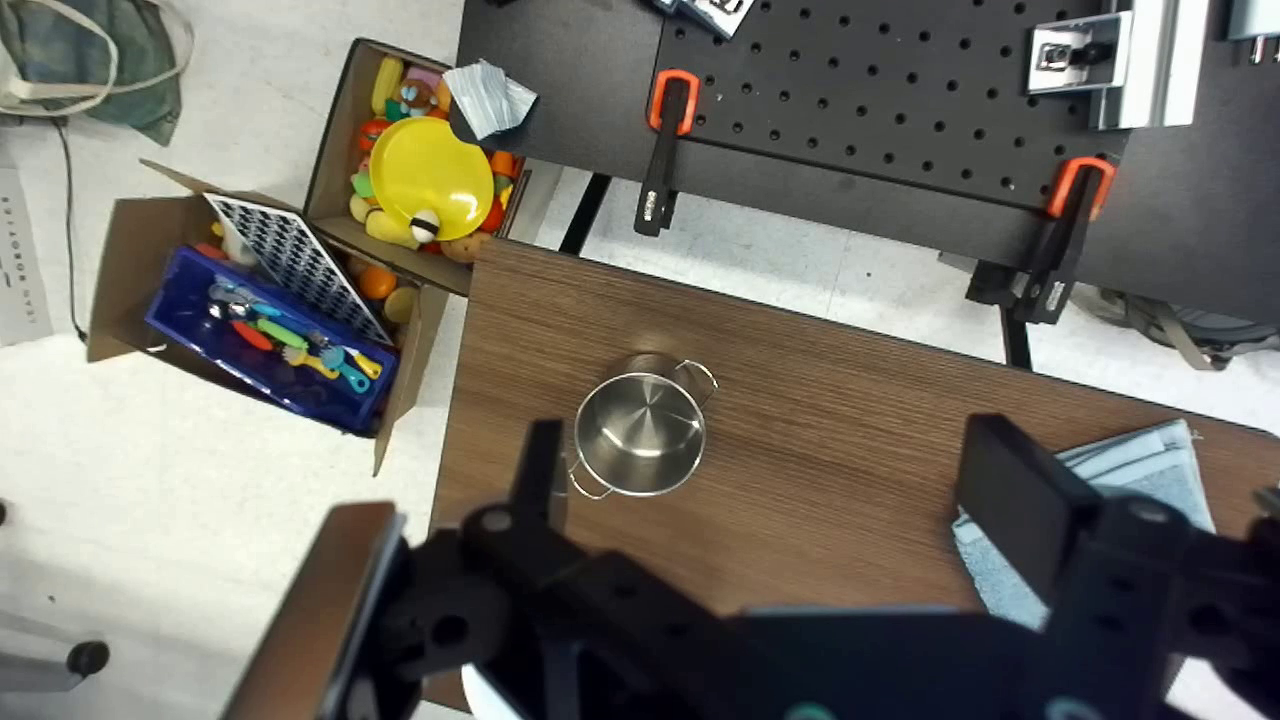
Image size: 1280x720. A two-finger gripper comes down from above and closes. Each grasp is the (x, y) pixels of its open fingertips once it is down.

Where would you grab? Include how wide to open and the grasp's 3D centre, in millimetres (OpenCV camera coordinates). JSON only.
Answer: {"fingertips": [[1034, 227], [1089, 246]], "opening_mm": 35, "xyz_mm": [263, -80, 462]}

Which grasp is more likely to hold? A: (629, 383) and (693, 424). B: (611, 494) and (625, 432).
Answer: B

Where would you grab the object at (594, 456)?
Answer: [[620, 501], [638, 440]]

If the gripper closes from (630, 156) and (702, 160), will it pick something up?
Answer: Yes

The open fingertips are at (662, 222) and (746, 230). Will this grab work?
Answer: No

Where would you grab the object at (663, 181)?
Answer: [[643, 150], [692, 154]]

